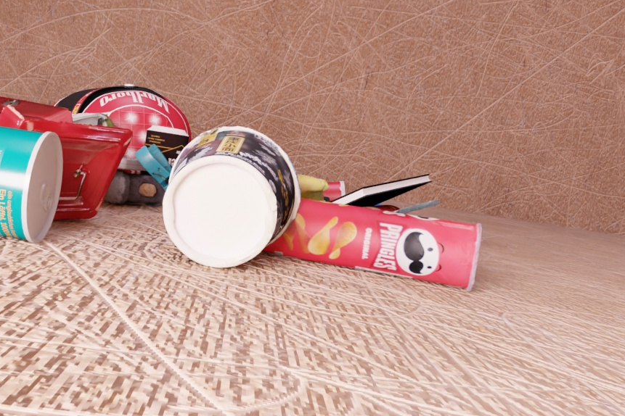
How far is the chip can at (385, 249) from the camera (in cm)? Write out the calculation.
Edges: (292, 224), (478, 257)
Actual span across the view ≈ 20.5 cm
Span in pixels = √((478 − 292)² + (257 − 224)²) = 189 px
Focal length ≈ 670 px
Distance from the camera = focal length × actual span ÷ span in pixels = 670 × 20.5 ÷ 189 = 72.7 cm
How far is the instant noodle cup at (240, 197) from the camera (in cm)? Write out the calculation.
Edges: (231, 126), (231, 267)
Actual span across the view ≈ 13.7 cm
Span in pixels = 267 − 126 = 141 px
Distance from the camera = focal length × actual span ÷ span in pixels = 670 × 13.7 ÷ 141 = 65.1 cm
